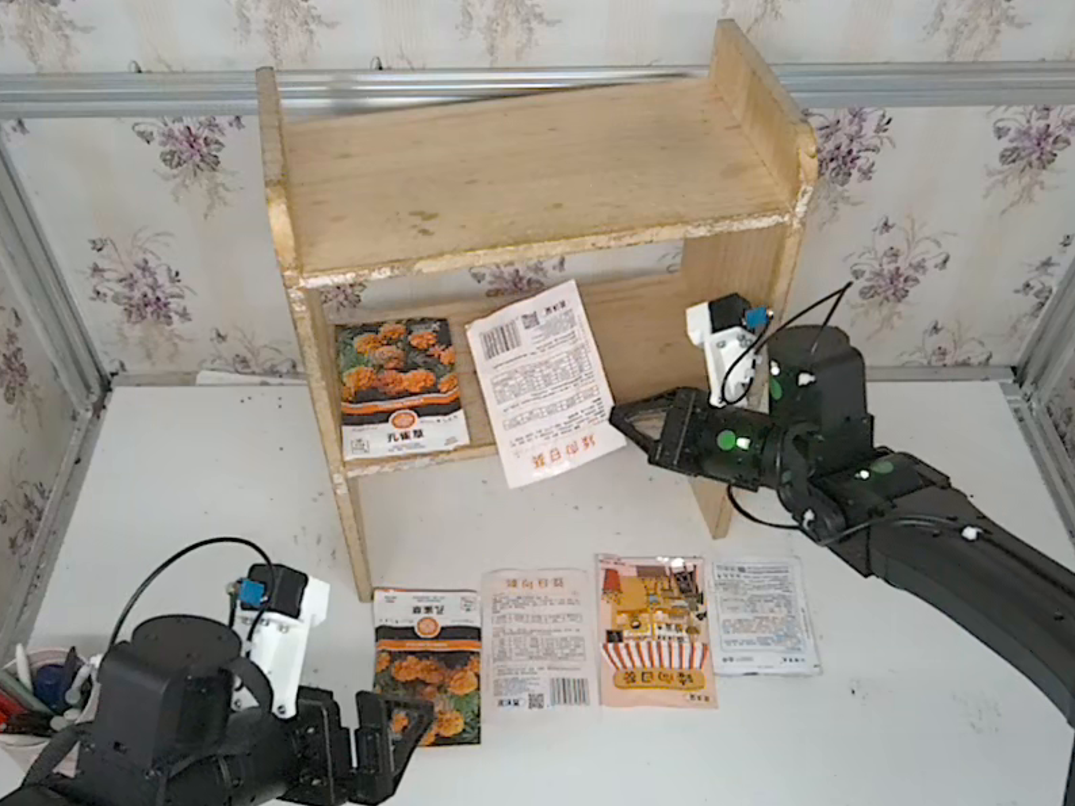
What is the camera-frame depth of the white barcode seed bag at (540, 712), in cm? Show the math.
Actual size: about 9.9 cm
Opposite edges: (489, 714), (592, 711)
Size in pixels = sqrt((592 - 489)^2 + (714 - 711)^2) = 103 px
Focal length: about 990 px
Depth = focal length * actual size / size in pixels = 990 * 9.9 / 103 = 95.2 cm
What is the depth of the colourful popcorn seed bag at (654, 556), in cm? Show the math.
Actual size: about 12.2 cm
Opposite edges: (596, 556), (711, 557)
Size in pixels = sqrt((711 - 596)^2 + (557 - 556)^2) = 115 px
Depth = focal length * actual size / size in pixels = 990 * 12.2 / 115 = 105.0 cm
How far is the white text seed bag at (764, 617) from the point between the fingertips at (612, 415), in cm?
30.3
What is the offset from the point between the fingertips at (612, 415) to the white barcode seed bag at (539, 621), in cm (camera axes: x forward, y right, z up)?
15.7, -6.2, -20.1
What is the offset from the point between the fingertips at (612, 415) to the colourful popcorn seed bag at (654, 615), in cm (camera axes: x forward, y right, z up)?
15.9, 5.6, -19.6
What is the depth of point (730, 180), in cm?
77.5
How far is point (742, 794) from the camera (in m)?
0.982
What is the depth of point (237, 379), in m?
1.255
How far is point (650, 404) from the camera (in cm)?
81.5
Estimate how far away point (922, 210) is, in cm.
111.4
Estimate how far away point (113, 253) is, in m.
1.127
